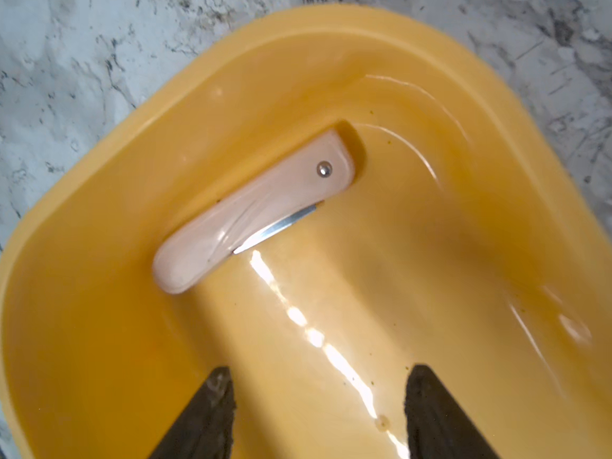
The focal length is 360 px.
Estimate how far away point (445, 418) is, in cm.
7.4
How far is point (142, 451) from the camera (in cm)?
12.9
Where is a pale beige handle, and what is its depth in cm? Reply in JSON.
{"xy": [292, 186], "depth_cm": 13.8}
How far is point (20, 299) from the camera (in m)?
0.110
